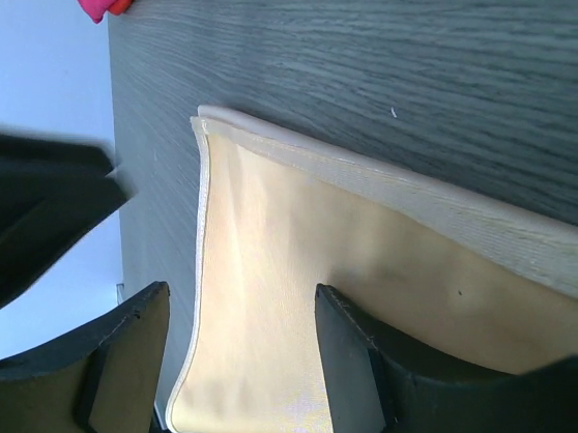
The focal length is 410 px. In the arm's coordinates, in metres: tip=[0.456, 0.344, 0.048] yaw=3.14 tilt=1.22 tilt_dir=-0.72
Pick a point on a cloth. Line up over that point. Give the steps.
Cloth: pixel (470, 273)
Where the gripper would land: (310, 281)
Gap right in the image ≈ 0.068 m
Gap up in the image ≈ 0.021 m
Image right, in the arm's axes = (cos(yaw), sin(yaw)) = (cos(3.14), sin(3.14)) = (-1.000, 0.002)
Image up, in the arm's axes = (-sin(yaw), cos(yaw)) = (-0.002, -1.000)
Move = gap right × image right + gap up × image up = 0.068 × (-1.000, 0.002) + 0.021 × (-0.002, -1.000) = (-0.068, -0.021) m
Target = tip + move = (0.456, 0.344) + (-0.068, -0.021) = (0.388, 0.323) m
Length of the move = √((-0.068)² + (-0.021)²) = 0.071 m
Lined up already (within 0.02 m)? 0.071 ≥ 0.02, so no
